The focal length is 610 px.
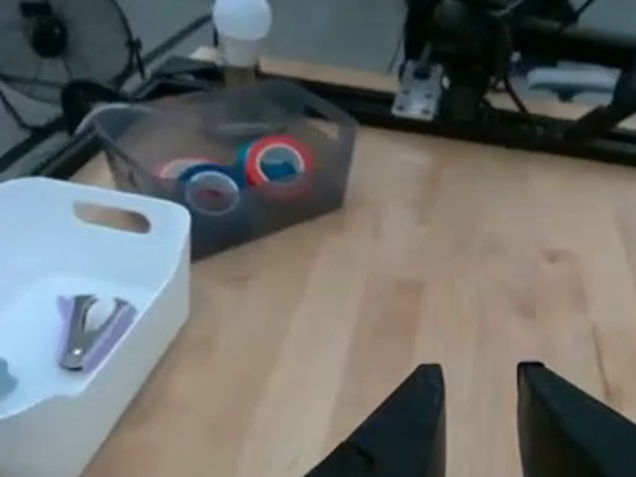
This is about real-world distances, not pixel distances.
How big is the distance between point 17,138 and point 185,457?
249.8 cm

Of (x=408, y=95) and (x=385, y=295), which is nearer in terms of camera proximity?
(x=385, y=295)

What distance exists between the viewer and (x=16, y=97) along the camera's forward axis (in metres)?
2.796

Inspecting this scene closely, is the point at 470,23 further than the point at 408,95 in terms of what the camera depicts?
No

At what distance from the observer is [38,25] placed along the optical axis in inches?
95.82

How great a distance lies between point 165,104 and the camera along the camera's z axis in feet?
2.161

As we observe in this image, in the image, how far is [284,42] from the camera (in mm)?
3179

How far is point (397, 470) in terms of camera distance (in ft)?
0.214

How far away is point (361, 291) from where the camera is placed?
0.494 metres

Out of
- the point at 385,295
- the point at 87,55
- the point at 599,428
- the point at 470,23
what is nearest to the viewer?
the point at 599,428

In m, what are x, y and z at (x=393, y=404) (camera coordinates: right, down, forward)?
(0.011, 0.024, 0.085)

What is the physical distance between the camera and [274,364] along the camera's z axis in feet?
1.407

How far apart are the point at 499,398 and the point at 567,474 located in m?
0.350

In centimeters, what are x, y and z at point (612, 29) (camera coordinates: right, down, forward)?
(46.4, -33.3, 92.2)

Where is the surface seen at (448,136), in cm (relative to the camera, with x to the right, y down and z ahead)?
(15.8, -12.3, 73.0)

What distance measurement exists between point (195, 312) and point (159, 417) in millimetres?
99

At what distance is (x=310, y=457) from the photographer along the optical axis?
0.365 m

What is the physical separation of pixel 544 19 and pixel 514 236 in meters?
0.536

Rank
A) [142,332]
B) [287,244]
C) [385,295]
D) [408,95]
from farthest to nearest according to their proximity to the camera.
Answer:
[408,95]
[287,244]
[385,295]
[142,332]

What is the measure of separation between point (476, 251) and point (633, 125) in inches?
16.72

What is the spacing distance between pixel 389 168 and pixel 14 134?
230.8 cm

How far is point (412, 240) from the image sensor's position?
55.3cm
